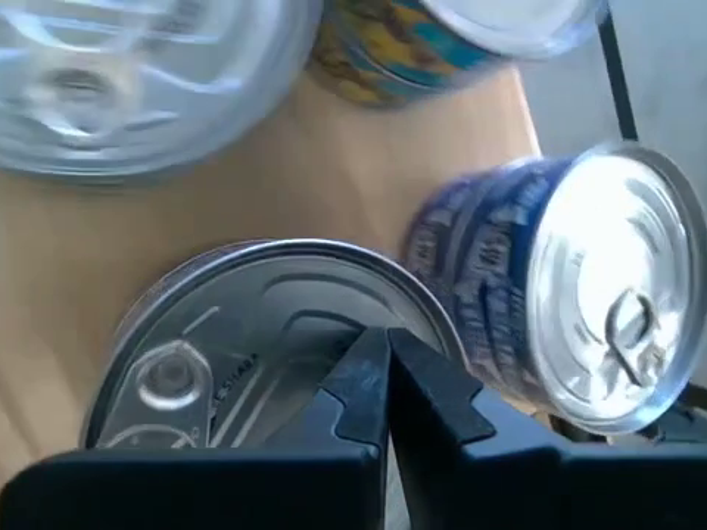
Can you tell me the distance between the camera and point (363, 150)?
0.598 feet

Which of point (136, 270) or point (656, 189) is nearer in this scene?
point (656, 189)

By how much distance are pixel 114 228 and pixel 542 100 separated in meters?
1.369

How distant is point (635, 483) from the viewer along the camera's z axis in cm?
3.5

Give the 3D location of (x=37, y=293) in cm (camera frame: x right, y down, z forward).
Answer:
(-11.3, 1.0, 16.8)

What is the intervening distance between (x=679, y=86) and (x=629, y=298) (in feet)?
6.010

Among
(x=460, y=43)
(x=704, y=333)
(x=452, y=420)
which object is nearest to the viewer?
(x=452, y=420)

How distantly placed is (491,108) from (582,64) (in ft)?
4.611

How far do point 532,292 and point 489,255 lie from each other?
1.6 cm

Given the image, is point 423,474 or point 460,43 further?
point 460,43

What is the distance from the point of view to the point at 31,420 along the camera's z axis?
0.170 meters

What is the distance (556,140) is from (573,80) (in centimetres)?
18.6

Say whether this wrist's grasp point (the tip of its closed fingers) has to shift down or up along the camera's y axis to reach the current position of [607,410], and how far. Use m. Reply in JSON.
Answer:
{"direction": "down", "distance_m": 0.022}

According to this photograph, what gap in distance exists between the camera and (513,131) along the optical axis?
213 millimetres

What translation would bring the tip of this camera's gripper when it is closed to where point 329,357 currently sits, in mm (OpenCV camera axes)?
(-15, 6, 21)

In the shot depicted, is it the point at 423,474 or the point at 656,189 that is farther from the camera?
the point at 656,189

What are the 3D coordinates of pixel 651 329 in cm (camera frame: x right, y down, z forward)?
(8.7, 1.9, 14.0)

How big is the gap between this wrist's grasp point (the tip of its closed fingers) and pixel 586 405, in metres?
0.062

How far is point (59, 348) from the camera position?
0.566 ft

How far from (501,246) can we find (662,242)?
0.168 ft

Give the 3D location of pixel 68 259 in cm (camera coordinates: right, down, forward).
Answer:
(-10.4, -0.2, 17.2)

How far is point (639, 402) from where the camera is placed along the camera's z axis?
141 millimetres

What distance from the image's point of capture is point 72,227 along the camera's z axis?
0.171m

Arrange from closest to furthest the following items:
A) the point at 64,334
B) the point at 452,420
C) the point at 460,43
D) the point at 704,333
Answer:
1. the point at 452,420
2. the point at 460,43
3. the point at 704,333
4. the point at 64,334

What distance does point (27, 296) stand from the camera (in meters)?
0.167

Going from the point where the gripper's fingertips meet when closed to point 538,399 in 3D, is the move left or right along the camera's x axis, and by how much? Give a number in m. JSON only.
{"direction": "right", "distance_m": 0.041}

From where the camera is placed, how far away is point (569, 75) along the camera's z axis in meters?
1.359
